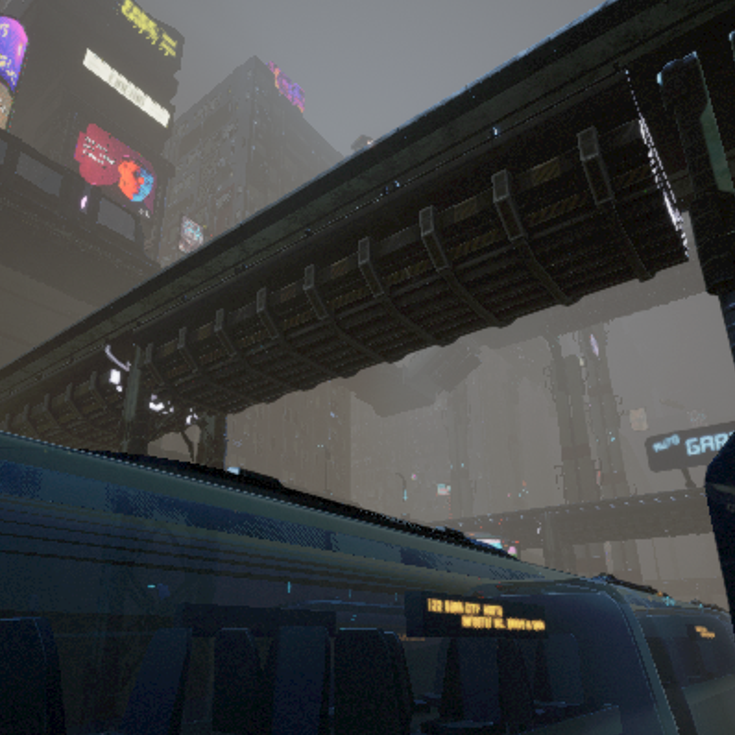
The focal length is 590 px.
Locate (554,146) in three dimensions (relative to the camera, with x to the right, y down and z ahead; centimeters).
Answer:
(283, -330, 952)

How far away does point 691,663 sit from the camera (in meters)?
10.5

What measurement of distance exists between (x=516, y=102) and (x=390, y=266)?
3.21 metres

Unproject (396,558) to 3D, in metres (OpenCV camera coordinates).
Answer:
(0.26, 1.82, 5.45)

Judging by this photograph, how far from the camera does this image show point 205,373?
1409cm

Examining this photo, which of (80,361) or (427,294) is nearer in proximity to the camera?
(427,294)

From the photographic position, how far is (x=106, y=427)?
17.2 metres

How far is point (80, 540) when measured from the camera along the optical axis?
25492 mm

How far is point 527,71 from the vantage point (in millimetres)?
9253

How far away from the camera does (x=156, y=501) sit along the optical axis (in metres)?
3.21

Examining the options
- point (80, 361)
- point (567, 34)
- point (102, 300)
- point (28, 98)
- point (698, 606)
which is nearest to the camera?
point (567, 34)

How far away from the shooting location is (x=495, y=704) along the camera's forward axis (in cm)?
433

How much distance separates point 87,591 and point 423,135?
80.5ft

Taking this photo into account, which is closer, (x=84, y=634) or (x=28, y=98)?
(x=84, y=634)

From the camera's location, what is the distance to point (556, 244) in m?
9.75

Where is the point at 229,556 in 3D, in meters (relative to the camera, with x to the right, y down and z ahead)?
(-7.77, 10.68, 31.95)

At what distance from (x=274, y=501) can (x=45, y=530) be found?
25.3 metres

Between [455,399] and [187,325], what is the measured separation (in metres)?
56.4

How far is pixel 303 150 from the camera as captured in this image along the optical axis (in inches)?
2812

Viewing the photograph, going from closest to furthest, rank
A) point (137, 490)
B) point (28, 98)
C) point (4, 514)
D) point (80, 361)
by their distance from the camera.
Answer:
point (137, 490) → point (80, 361) → point (4, 514) → point (28, 98)

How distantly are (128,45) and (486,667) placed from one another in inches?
2344

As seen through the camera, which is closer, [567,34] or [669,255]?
[567,34]

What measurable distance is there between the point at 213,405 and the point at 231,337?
3.27 meters
